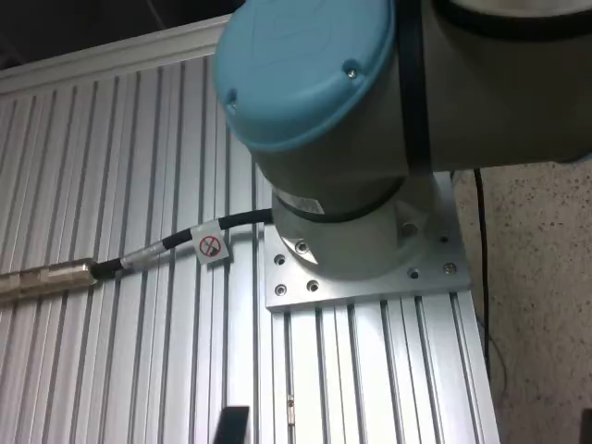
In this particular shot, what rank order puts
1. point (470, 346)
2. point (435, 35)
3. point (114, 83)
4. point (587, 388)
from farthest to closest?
1. point (587, 388)
2. point (114, 83)
3. point (470, 346)
4. point (435, 35)

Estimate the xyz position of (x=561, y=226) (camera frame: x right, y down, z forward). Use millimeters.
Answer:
(602, 5, 1287)

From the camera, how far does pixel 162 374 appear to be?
0.526 m

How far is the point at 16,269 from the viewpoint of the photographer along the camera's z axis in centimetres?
62.9

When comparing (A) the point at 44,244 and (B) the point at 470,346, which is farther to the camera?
(A) the point at 44,244

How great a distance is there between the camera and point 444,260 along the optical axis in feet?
1.587

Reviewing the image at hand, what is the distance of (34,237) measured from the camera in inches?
25.24

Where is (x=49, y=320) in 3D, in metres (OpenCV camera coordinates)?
(-0.250, 0.099, 0.582)

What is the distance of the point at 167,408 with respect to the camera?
1.672 ft

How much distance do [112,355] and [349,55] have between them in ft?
1.330

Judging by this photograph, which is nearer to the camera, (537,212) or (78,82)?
(78,82)

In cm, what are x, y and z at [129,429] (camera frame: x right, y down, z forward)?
(-14.9, 18.4, 51.1)

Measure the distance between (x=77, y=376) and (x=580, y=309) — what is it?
3.433ft

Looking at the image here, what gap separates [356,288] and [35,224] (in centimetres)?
38.7

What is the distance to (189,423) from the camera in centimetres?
49.9

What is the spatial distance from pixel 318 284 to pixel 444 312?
0.360 ft

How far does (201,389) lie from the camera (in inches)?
20.05

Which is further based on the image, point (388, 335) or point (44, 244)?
point (44, 244)

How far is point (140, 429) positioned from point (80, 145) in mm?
349

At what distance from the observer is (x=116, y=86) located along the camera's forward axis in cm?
71.1

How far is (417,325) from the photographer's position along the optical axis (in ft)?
1.599

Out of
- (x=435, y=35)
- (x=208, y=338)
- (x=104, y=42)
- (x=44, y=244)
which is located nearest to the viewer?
(x=435, y=35)
